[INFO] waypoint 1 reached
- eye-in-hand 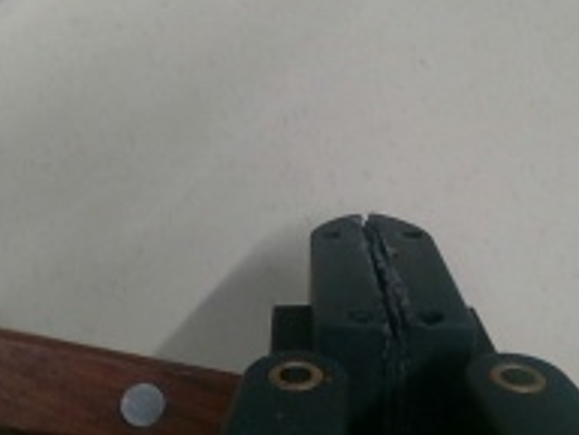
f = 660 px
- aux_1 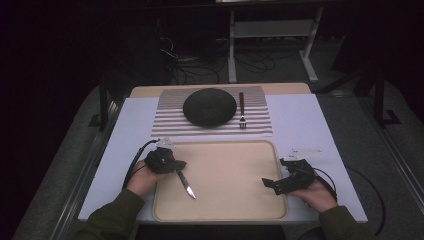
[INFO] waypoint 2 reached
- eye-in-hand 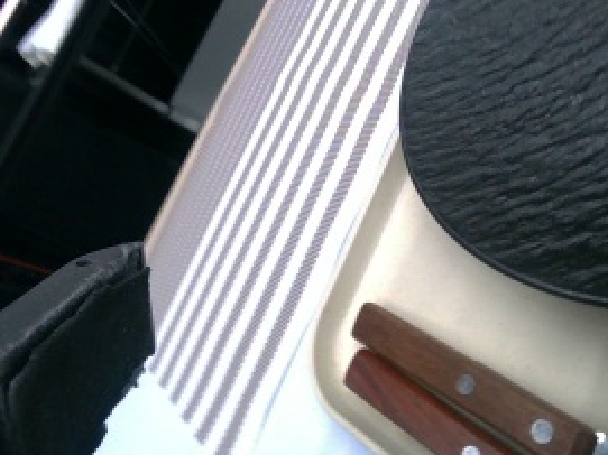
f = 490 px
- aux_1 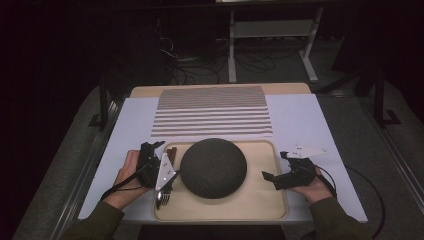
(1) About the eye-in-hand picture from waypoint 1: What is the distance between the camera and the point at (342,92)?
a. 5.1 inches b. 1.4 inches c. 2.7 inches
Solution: a
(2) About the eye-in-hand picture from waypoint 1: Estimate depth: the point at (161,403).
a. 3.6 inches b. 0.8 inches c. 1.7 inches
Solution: a
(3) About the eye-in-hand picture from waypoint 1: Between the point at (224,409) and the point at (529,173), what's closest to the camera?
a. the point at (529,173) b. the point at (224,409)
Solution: b
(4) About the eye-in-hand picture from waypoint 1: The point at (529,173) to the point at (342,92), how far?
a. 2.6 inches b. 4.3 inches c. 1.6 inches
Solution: c
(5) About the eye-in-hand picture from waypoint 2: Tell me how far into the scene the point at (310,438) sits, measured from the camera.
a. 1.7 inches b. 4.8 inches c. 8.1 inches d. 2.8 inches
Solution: c
